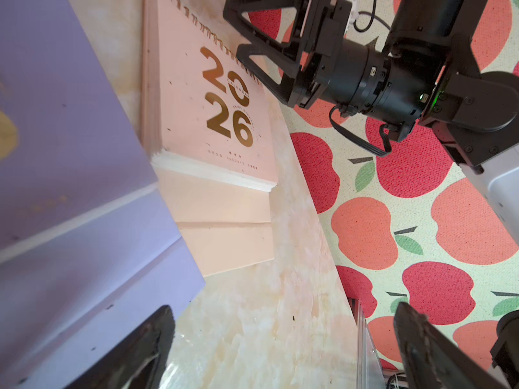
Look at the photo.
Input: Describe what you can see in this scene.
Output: A pink desk calendar and a purple item lie on a pale, shiny surface, with a black robot gripper reaching in from the upper right. Behind them is a light backdrop printed with large red and orange apples. Dark, blurry gripper fingers show along the bottom edge.
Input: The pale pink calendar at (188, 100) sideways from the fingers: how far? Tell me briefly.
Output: I'd say 0.073 meters left.
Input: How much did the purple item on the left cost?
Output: The photo doesn't show a price, so I can't tell what it cost.
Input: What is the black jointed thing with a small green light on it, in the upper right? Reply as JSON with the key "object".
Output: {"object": "robot gripper"}
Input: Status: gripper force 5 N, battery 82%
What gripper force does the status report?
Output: 5 N
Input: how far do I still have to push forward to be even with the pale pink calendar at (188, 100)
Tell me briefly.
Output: Roughly 0.123 meters ahead of the tips.
